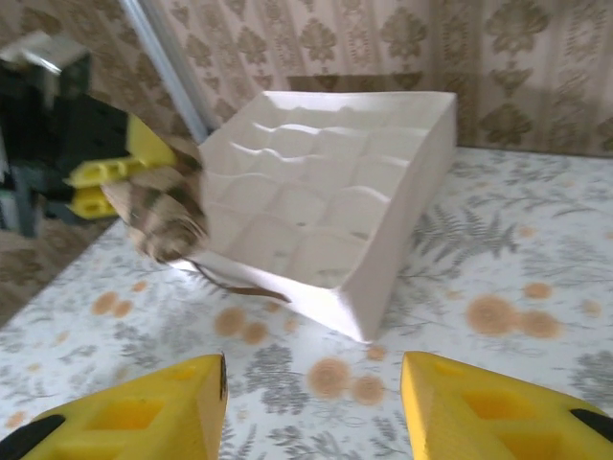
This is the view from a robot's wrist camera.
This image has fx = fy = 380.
From where the picture was taken, the white gridded fabric tray at column 397, row 249 is about 41 cm away.
From where the picture was taken, point column 79, row 295 is about 57 cm away.
From where the picture was taken, point column 330, row 378 is about 37 cm away.
From where the picture was taken, point column 579, row 172 is about 47 cm away.
